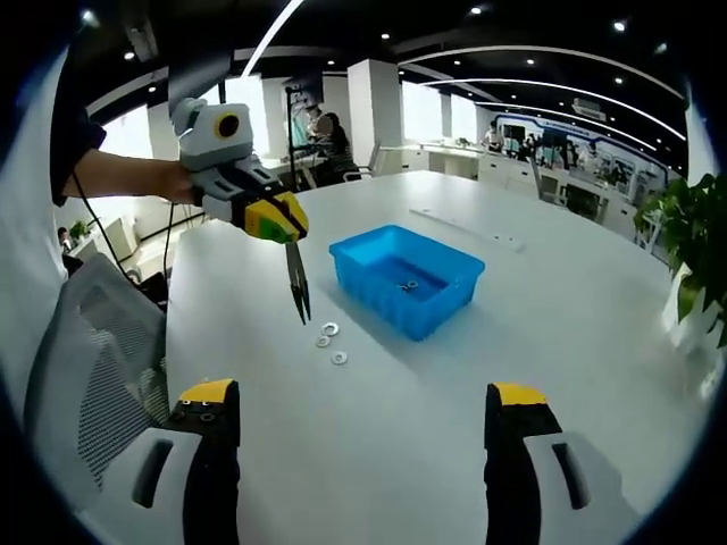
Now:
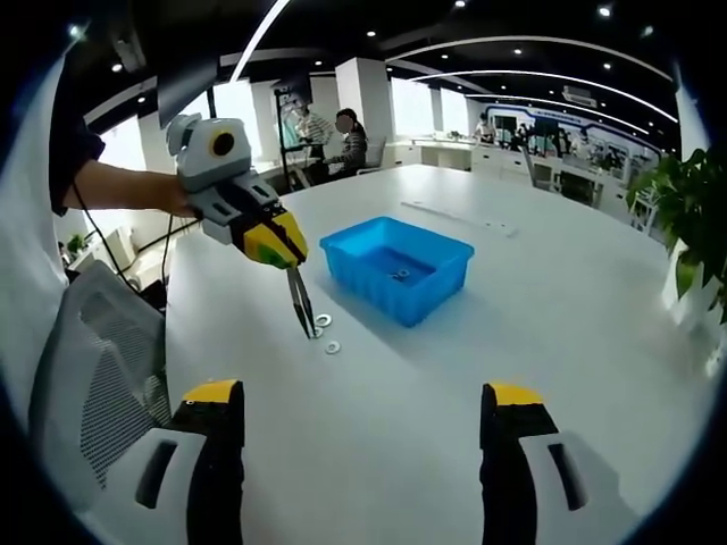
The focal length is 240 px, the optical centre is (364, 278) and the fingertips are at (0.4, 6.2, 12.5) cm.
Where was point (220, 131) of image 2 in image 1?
[226, 113]
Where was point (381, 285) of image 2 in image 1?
[390, 296]
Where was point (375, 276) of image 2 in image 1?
[384, 286]
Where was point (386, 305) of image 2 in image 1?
[395, 317]
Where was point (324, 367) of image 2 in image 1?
[330, 377]
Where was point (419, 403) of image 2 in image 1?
[425, 417]
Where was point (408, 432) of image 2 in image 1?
[412, 444]
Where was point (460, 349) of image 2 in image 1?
[467, 364]
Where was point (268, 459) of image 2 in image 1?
[263, 463]
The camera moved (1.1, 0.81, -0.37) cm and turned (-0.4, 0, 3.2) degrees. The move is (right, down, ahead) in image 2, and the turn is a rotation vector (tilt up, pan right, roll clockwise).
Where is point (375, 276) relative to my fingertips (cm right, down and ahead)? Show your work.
Match in image 1: (384, 286)
Lens distortion: too large to triangulate
Estimated depth ≈ 24.8 cm
Right of the camera = (x - centre x) × depth / focal length = (375 - 364) × 24.8 / 240 = 1.1 cm
Down from the camera = (y - centre y) × depth / focal length = (276 - 278) × 24.8 / 240 = -0.2 cm
Offset = (right, down, depth) - fingertips = (1.1, -0.2, 24.8) - (0.4, 6.2, 12.5) = (0.7, -6.4, 12.3) cm
Would closing now pinch that exact spot? no
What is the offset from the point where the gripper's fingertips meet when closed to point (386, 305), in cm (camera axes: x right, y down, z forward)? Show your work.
Match in image 1: (395, 317)
Lens distortion: small
With the camera's turn undone = (395, 317) rotated by (0.4, 0, -3.2) degrees = (397, 313)
Shift in x = 397 - 386 = 11 px
Pixels from centre = 397 - 364 = 33 px
Depth = (focal length × move right - pixels from centre × move ahead) / shift = (240 × 1.1 - 33 × (-0.37)) / 11 = (264 - (-12.21)) / 11 = 276.21 / 11 = 25.1 cm
Right of the camera = (x - centre x) × depth / focal length = (386 - 364) × 25.1 / 240 = 2.3 cm
Down from the camera = (y - centre y) × depth / focal length = (305 - 278) × 25.1 / 240 = 2.8 cm
Offset = (right, down, depth) - fingertips = (2.3, 2.8, 25.1) - (0.4, 6.2, 12.5) = (1.9, -3.4, 12.6) cm
Would closing now pinch that exact spot? no
